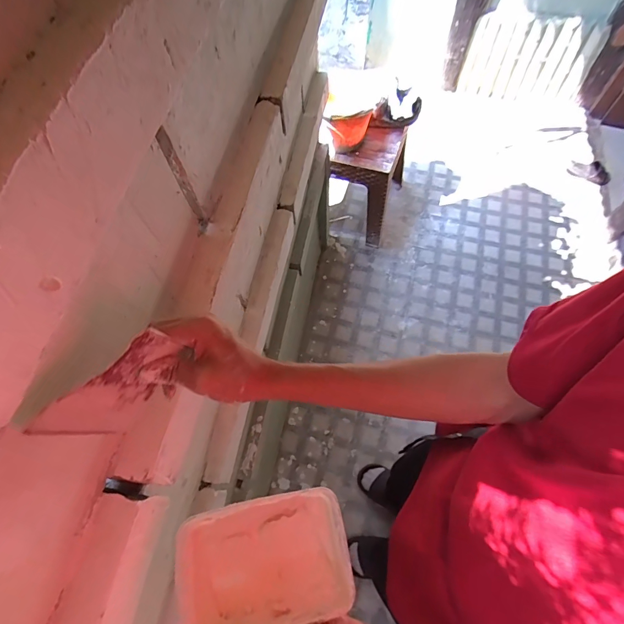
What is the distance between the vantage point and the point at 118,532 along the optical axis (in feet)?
1.202

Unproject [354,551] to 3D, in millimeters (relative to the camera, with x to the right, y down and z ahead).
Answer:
(142, 798, 1231)

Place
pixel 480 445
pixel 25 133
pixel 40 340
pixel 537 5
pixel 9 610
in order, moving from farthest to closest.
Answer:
pixel 537 5 > pixel 480 445 > pixel 9 610 > pixel 40 340 > pixel 25 133

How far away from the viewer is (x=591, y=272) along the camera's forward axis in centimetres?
163.5

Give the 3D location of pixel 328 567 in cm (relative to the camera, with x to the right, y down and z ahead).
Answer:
(1.7, 27.3, 39.6)

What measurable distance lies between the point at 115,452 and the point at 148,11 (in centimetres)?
39.7

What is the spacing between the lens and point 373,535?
50.30 inches

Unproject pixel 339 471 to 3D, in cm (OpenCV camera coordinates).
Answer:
(10.4, 59.5, 138.0)

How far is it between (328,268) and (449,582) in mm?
1477

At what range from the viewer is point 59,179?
0.708 ft

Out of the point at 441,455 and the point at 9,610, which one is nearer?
the point at 9,610

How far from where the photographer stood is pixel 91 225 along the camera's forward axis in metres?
0.248

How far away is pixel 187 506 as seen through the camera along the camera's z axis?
601mm

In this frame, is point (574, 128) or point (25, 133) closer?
point (25, 133)

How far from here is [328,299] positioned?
168.3 cm

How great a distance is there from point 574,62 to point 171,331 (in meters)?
2.207

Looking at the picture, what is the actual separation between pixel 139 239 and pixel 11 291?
0.187 m

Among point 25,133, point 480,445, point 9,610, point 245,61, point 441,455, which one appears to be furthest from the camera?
point 245,61

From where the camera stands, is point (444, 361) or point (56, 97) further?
point (444, 361)

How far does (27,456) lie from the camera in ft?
0.864

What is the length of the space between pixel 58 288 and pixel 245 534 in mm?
326

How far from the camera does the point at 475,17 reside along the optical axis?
5.245 ft

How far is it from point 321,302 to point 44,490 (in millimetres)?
1414
